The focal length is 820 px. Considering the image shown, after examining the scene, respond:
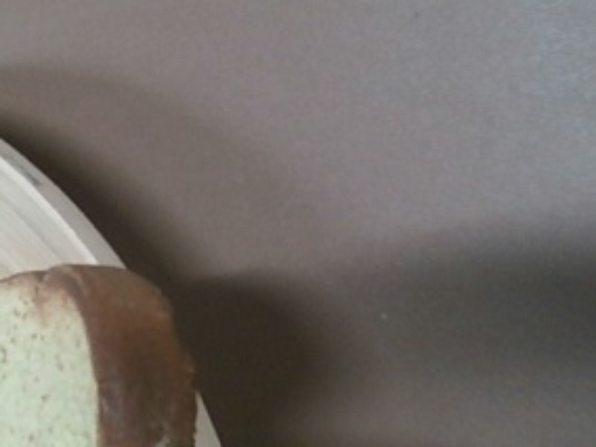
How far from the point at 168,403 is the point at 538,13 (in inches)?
4.52

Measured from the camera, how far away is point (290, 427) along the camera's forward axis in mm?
213

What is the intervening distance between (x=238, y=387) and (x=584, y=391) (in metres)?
0.085

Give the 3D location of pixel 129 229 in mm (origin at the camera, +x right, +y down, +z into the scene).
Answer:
(-49, 2, 229)

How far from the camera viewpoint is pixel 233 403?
0.719 ft

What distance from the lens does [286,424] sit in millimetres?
214

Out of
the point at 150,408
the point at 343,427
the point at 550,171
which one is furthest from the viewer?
the point at 343,427

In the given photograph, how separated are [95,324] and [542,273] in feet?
0.324

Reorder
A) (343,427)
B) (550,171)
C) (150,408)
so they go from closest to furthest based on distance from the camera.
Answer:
(150,408) < (550,171) < (343,427)

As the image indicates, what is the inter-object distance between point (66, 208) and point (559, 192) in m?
0.112

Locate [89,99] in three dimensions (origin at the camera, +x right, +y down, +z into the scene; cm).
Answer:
(-6.1, -3.6, 23.2)

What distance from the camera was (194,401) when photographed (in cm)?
15.2

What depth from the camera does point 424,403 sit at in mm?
199

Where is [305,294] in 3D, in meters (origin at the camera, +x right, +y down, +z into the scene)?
(0.001, 0.018, 0.209)

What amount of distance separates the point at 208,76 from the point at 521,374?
10.7 cm

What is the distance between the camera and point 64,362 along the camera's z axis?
0.529ft

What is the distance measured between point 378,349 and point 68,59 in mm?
122

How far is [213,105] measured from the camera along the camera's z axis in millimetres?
216

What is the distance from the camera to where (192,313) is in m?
0.223

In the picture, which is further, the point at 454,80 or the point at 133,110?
the point at 133,110

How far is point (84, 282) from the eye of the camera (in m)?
0.157

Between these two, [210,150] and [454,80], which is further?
[210,150]

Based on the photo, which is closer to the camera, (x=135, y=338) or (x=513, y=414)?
(x=135, y=338)
